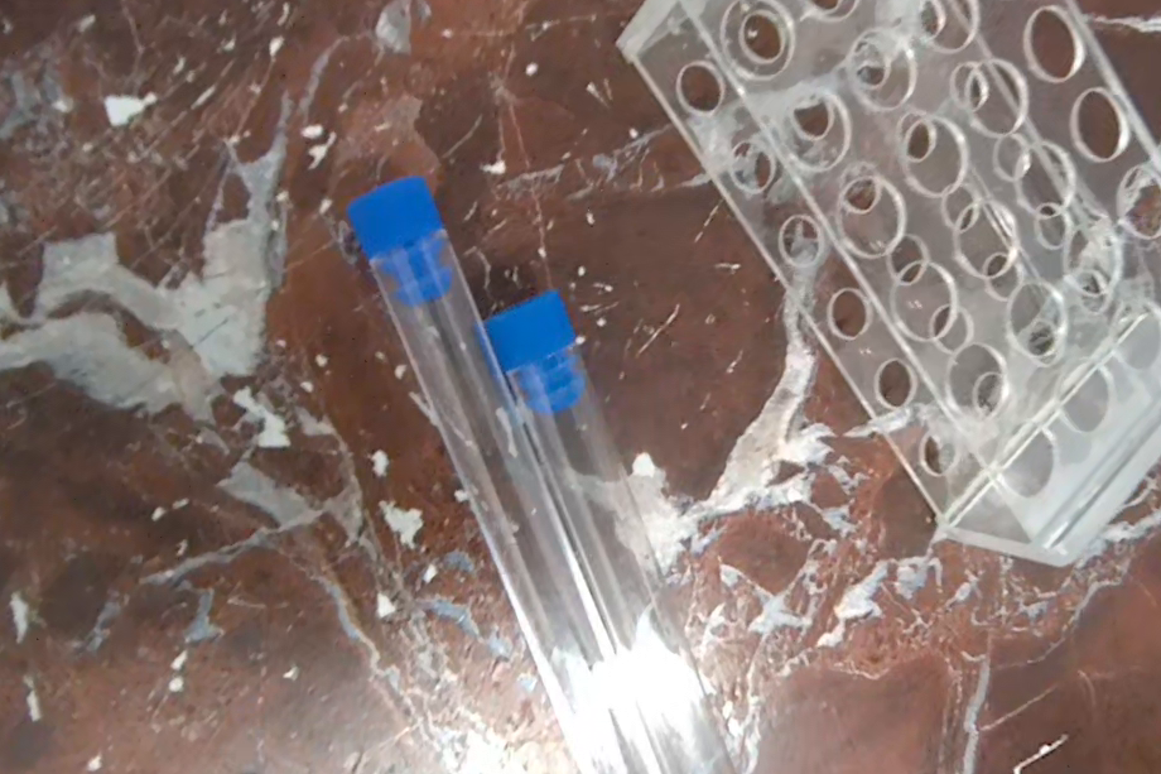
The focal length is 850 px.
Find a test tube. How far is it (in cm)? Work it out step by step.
Pixel: (648, 686)
Endpoints: (592, 706), (693, 669)
Apparent size = sqrt((693 - 592)^2 + (706 - 669)^2) = 108 px
True size ≈ 2.3 cm
Distance = focal length * true size / apparent size = 850 * 2.3 / 108 = 18.1 cm
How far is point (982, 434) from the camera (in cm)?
20.3
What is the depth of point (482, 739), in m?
0.171
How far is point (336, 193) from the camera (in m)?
0.165
